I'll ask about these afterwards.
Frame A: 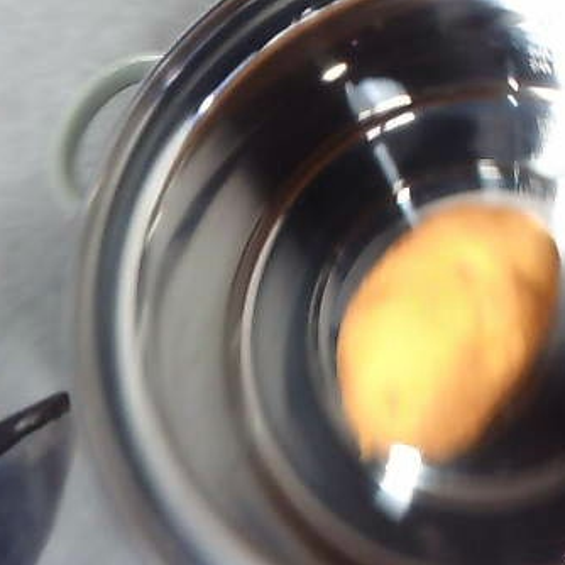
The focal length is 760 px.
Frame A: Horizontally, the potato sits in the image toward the right.
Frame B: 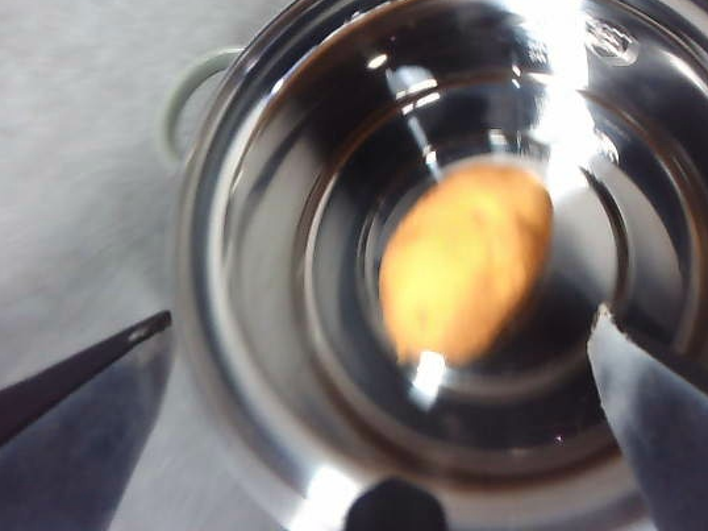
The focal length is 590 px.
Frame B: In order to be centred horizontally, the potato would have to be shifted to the left.
